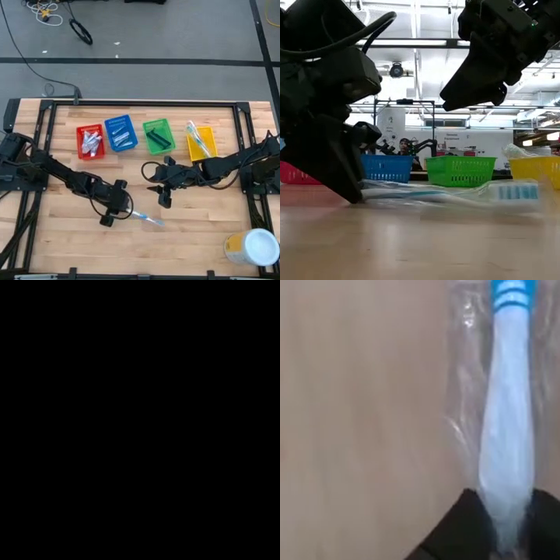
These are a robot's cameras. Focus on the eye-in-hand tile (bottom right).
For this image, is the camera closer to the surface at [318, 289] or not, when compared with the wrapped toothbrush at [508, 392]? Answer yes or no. no
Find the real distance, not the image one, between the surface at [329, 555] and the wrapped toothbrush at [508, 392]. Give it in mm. 55 millimetres
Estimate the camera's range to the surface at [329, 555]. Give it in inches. 4.0 inches
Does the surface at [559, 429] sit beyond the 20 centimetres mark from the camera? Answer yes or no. no
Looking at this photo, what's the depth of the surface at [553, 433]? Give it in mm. 107 millimetres
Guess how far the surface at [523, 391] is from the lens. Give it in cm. 10.4 centimetres
